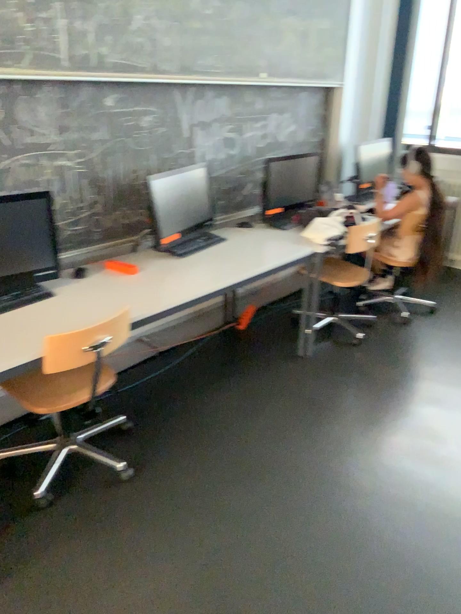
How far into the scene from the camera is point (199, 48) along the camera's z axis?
9.12 feet

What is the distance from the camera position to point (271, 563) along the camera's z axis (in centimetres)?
184

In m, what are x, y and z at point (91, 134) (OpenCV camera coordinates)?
(-0.69, -0.83, 2.56)

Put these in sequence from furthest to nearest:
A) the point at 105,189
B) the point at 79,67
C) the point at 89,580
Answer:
the point at 105,189
the point at 79,67
the point at 89,580

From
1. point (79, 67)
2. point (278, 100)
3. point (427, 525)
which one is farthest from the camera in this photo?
point (278, 100)

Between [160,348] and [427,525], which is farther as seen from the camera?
[160,348]

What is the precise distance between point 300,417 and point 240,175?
171 cm

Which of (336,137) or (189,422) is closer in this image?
(189,422)

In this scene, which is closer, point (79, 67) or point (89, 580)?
point (89, 580)

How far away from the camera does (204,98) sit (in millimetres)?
3051

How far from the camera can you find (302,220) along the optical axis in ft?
11.1

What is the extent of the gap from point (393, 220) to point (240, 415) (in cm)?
174

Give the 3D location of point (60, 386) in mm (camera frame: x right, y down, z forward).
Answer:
(-704, 357, 2121)

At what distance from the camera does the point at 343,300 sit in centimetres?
361

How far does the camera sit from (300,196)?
140 inches

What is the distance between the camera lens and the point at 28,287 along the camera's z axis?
7.21 feet

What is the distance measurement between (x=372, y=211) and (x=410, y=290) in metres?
0.96

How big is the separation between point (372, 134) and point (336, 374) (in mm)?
2428

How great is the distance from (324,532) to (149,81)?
2264 millimetres

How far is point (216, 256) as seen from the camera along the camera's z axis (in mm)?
2836

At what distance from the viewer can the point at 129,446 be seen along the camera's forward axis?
2.42 meters

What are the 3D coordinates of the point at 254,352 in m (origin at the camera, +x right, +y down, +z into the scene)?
(0.16, 0.34, 3.33)

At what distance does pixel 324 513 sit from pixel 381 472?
392 millimetres
